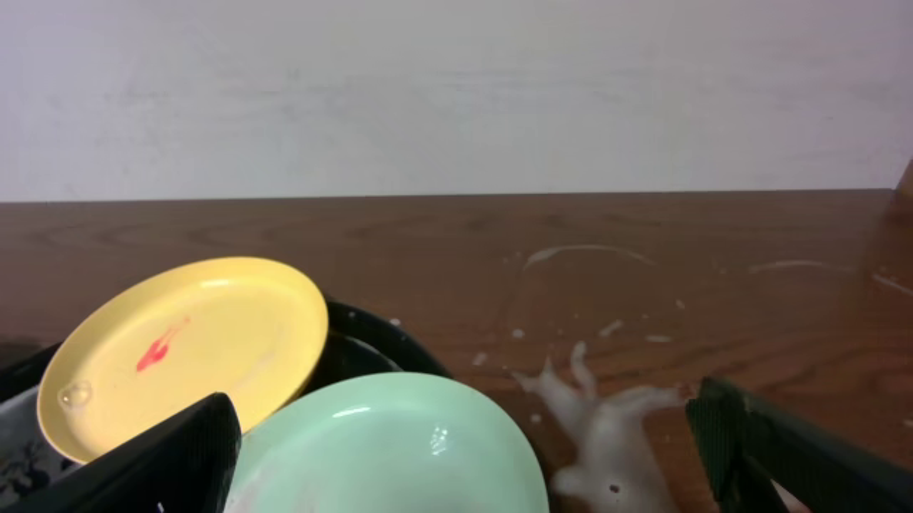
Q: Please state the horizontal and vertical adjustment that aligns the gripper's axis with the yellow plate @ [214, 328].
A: Left 189 mm; down 132 mm
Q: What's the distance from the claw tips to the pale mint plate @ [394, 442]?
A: 199 mm
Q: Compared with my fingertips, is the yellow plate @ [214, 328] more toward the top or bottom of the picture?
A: Top
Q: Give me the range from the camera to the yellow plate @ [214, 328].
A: 363 mm
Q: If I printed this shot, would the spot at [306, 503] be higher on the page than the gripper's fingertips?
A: No
